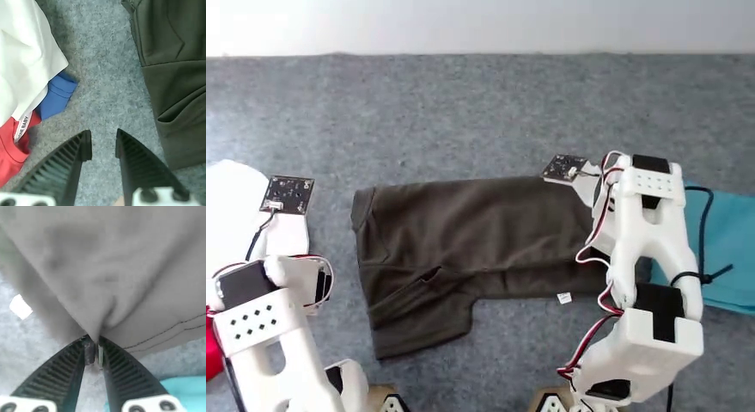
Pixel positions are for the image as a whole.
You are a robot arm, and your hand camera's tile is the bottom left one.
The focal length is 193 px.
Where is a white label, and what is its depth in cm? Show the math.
Pixel: (20, 307)
Edges: (12, 299), (28, 315)
Span in the image = √((28 − 12)² + (315 − 299)²) = 23 px
Actual span ≈ 1.7 cm
Depth = focal length × actual span ÷ span in the image = 193 × 1.7 ÷ 23 = 14.3 cm
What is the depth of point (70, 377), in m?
0.09
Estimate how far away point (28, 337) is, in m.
0.17
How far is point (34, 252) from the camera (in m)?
0.12
